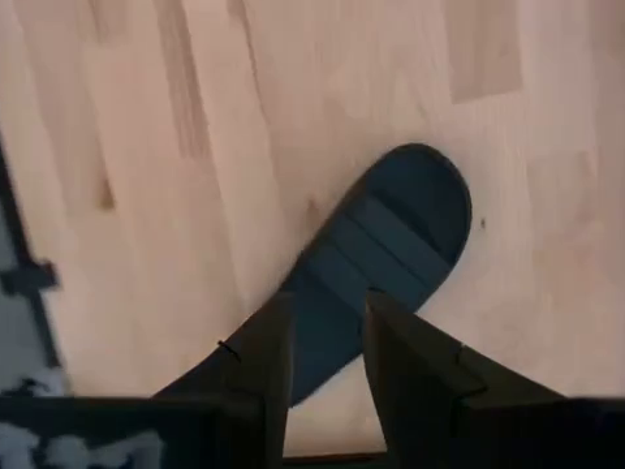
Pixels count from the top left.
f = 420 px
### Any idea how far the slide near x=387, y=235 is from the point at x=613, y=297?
roughly 18.9 centimetres

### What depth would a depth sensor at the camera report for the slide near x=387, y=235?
roughly 29.9 centimetres

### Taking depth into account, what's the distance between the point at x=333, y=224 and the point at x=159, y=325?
roughly 19.2 centimetres

